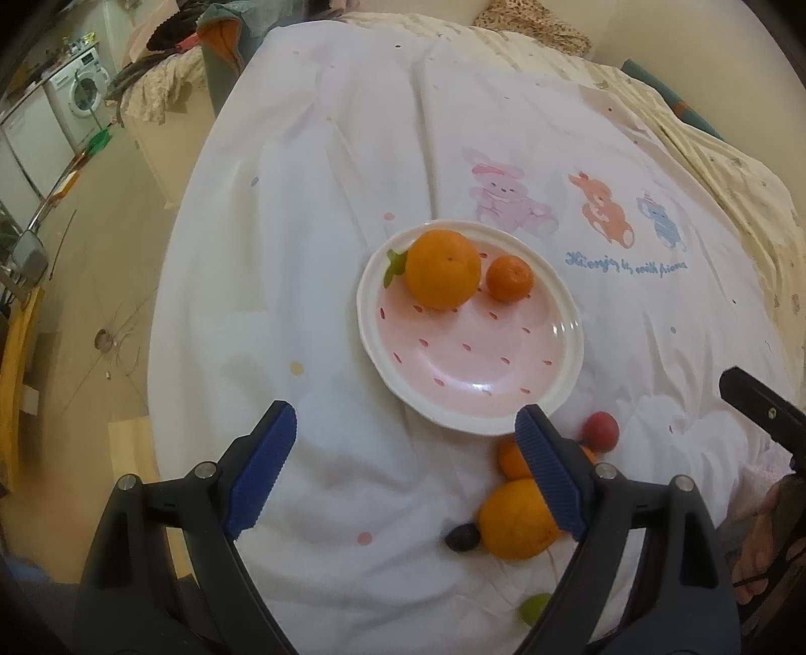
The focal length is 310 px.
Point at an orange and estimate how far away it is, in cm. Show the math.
Pixel: (443, 264)
Opposite edges: (438, 309), (447, 230)
Apparent size = √((447 − 438)² + (309 − 230)²) = 80 px
Physical size ≈ 6.3 cm
Depth = focal length × physical size / apparent size = 310 × 6.3 / 80 = 24.4 cm
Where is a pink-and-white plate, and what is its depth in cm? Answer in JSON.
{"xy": [471, 365], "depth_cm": 24.7}
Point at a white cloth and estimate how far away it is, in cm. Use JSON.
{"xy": [348, 135], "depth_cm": 32.8}
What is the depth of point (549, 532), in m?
0.150
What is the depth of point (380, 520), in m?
0.175
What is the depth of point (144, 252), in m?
0.766
